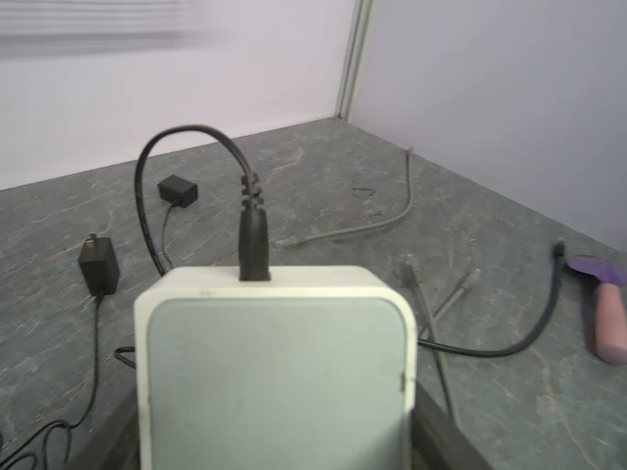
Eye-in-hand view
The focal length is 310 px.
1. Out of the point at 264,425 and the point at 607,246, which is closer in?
the point at 264,425
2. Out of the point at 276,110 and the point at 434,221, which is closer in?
the point at 434,221
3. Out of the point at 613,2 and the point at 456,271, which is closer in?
the point at 456,271
